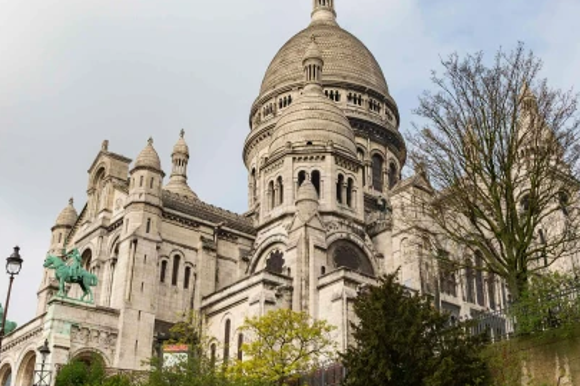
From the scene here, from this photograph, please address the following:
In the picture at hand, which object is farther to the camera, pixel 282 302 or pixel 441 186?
pixel 282 302

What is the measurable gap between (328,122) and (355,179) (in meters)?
4.38

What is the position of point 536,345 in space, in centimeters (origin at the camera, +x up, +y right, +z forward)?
(-371, 600, 1978)

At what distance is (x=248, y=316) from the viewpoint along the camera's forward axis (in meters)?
39.5

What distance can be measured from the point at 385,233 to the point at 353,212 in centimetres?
251

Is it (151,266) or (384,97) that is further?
(384,97)

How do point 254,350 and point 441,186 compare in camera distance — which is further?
point 254,350

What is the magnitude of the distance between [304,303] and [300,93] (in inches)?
825

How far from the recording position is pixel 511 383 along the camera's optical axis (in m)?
19.6

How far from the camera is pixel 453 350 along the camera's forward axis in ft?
63.5

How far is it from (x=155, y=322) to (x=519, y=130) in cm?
2531

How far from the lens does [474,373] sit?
1946cm

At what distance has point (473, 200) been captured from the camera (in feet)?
77.1

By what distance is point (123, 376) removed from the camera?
105 ft

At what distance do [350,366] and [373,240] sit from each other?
2798cm

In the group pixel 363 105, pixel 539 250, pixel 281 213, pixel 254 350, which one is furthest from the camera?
pixel 363 105

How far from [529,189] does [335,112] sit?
30.8 meters

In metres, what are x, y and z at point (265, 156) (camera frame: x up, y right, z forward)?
(2.50, -1.65, 55.89)

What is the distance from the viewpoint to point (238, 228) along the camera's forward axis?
1985 inches

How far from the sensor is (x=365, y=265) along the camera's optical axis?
45324 millimetres

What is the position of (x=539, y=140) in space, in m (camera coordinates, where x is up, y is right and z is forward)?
(1.45, 6.93, 22.49)

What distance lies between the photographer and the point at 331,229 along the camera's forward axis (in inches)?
1749

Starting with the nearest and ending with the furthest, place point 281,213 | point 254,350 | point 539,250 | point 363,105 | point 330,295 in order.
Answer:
point 539,250
point 254,350
point 330,295
point 281,213
point 363,105
